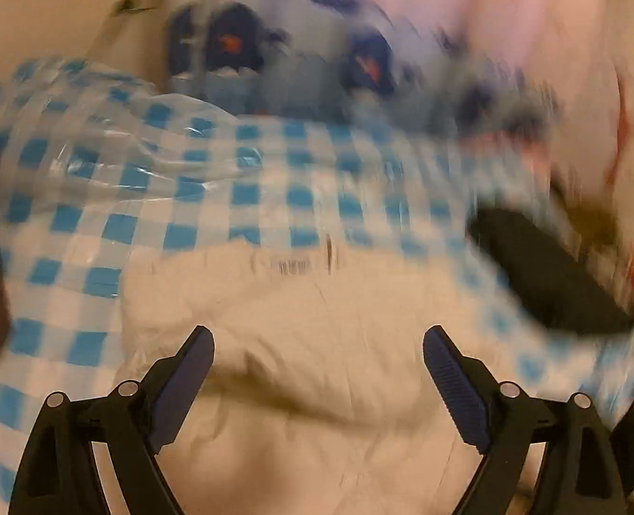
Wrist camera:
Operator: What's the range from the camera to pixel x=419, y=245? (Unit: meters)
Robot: ~0.593 m
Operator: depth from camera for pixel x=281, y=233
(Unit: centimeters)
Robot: ~52.8 cm
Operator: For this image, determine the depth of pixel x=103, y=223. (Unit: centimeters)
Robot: ~39.7 cm
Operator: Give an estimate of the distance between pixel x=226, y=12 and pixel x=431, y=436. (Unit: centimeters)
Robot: ~99.0 cm
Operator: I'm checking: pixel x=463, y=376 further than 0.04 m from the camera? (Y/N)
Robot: Y
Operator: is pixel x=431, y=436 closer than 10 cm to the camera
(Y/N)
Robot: N
